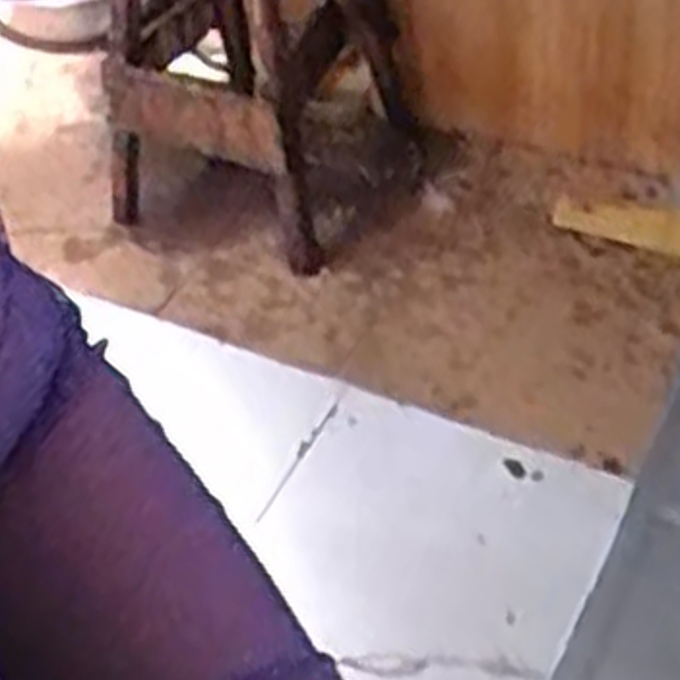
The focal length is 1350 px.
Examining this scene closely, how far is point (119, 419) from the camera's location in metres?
0.403

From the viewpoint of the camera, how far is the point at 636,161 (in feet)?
6.418

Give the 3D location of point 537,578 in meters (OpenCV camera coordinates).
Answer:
(0.222, 0.266, 1.560)

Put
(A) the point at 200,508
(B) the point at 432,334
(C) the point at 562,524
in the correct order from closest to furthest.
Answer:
(A) the point at 200,508
(C) the point at 562,524
(B) the point at 432,334

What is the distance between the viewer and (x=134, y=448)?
40.0 centimetres

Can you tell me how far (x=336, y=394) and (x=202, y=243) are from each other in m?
0.299

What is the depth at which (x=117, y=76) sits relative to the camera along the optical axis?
1.815 m

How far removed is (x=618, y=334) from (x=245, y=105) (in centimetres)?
55.0

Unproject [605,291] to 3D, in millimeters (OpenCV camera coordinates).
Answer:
(332, -62, 1698)

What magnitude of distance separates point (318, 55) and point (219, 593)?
5.392 feet

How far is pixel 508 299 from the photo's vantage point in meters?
1.773

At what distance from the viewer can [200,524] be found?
39.4 centimetres

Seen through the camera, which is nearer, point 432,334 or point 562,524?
point 562,524

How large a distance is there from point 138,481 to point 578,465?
127.1 cm

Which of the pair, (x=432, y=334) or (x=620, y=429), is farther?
(x=432, y=334)

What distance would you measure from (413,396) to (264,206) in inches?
12.75

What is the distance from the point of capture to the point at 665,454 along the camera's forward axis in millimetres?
829

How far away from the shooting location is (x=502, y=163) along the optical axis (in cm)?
191.1

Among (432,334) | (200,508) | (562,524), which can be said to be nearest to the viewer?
(200,508)

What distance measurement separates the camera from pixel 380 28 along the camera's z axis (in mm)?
1972

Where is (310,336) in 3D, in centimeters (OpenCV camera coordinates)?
(-4.0, -0.6, 184.2)

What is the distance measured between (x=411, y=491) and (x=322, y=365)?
0.228 meters
